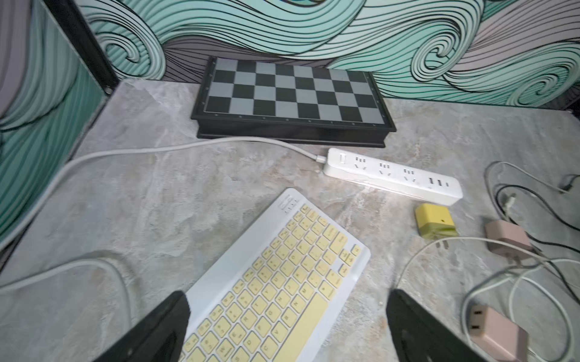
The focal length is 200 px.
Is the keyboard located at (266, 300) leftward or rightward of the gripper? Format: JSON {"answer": "left"}
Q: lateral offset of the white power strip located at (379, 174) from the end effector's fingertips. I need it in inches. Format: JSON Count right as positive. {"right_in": 6.1}
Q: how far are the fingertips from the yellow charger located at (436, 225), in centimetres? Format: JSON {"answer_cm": 29.3}
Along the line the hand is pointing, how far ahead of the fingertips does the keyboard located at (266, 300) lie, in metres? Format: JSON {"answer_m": 0.099}
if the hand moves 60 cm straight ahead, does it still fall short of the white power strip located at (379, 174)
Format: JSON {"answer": false}
